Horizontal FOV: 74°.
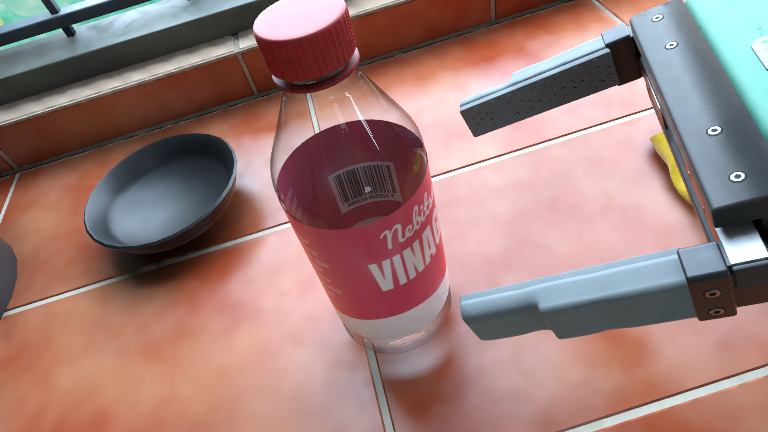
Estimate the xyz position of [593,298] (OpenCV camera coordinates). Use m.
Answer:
(0.067, 0.026, 0.162)

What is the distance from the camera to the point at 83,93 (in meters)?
0.476

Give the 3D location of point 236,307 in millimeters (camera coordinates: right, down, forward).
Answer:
(-100, 62, 345)

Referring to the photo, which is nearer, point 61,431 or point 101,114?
point 61,431

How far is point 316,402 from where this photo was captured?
0.290 m

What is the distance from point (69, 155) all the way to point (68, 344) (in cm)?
23.8

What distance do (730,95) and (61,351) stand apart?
0.405 meters

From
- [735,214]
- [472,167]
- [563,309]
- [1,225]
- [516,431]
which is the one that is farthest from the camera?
[1,225]

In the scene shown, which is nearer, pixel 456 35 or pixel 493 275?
pixel 493 275

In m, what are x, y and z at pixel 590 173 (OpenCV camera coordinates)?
(0.147, -0.030, 0.362)

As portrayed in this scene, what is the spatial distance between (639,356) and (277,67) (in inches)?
9.28

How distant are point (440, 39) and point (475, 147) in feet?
0.555

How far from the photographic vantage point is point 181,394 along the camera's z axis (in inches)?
12.22

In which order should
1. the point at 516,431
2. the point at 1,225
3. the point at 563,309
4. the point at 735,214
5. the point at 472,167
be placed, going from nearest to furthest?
1. the point at 735,214
2. the point at 563,309
3. the point at 516,431
4. the point at 472,167
5. the point at 1,225

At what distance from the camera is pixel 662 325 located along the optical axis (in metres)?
0.281

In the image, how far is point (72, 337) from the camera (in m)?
0.356

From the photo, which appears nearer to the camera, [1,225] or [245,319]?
[245,319]

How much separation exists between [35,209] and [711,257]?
1.696 ft

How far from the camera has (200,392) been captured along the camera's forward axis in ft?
1.013

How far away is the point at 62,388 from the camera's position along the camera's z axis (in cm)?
33.0

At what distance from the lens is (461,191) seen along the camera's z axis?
1.228 feet

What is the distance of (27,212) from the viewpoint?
46.0cm

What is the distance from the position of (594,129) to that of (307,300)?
25.1cm
